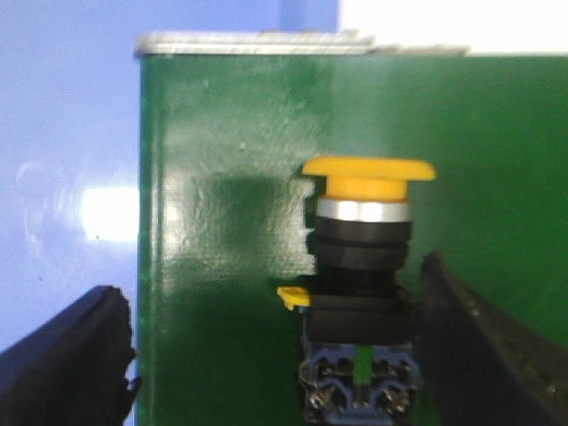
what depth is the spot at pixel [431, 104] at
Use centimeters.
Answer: 18.0 centimeters.
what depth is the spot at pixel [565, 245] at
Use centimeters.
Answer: 18.3 centimeters.
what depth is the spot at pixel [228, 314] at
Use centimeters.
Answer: 18.1 centimeters.
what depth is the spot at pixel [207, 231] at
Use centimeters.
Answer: 18.0 centimeters.
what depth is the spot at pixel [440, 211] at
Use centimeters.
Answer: 18.2 centimeters.
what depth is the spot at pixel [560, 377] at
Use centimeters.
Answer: 8.0 centimeters.
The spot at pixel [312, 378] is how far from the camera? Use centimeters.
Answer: 15.6 centimeters.
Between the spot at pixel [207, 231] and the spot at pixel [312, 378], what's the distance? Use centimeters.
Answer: 5.9 centimeters.
